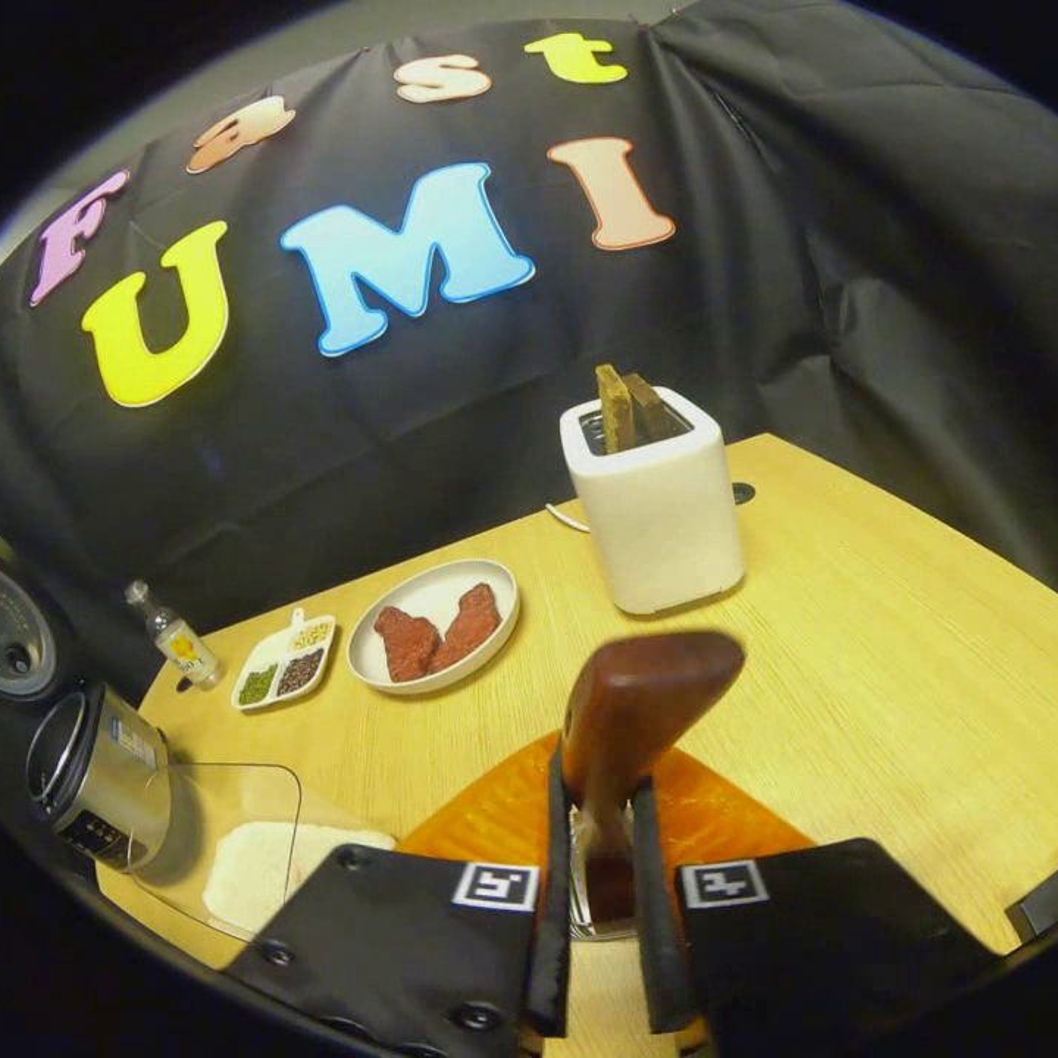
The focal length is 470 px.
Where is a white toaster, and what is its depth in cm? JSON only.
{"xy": [657, 500], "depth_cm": 33.8}
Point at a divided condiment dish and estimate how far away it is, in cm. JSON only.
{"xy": [287, 661], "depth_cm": 46.9}
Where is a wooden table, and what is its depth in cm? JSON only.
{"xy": [944, 676], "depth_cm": 24.3}
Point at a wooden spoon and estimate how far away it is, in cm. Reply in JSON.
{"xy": [639, 706], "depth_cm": 7.6}
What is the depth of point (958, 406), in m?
0.534
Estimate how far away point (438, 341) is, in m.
0.642
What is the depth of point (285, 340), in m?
0.556
